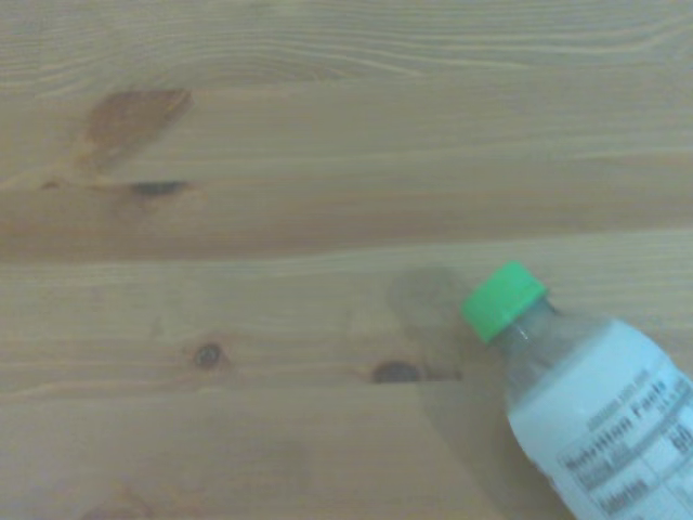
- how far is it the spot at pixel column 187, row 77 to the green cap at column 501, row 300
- 18.8 centimeters
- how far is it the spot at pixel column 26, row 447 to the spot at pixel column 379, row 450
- 14.5 centimeters
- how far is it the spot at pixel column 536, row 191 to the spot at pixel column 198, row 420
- 17.7 centimeters
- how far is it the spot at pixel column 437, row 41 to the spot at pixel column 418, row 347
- 14.9 centimeters
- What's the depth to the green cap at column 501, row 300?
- 23.8 centimeters
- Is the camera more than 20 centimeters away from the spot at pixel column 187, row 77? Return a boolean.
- true
